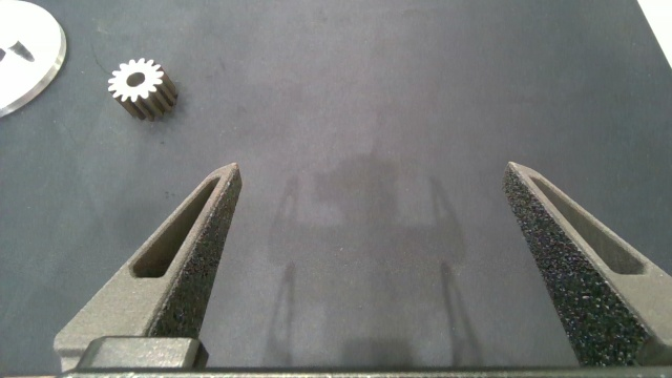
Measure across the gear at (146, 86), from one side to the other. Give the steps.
True size ~ 4.1 cm
Edge pixels: (125, 108), (163, 70)
Size in the image = sqrt((163 - 125)**2 + (108 - 70)**2) = 54 px
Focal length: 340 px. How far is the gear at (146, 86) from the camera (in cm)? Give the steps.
Depth = focal length * true size / size in the image = 340 * 4.1 / 54 = 25.8 cm
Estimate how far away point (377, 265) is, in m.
0.23
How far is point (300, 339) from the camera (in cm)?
21.0
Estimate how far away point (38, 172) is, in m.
0.26
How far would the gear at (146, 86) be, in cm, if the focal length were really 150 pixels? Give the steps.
Depth = focal length * true size / size in the image = 150 * 4.1 / 54 = 11.4 cm
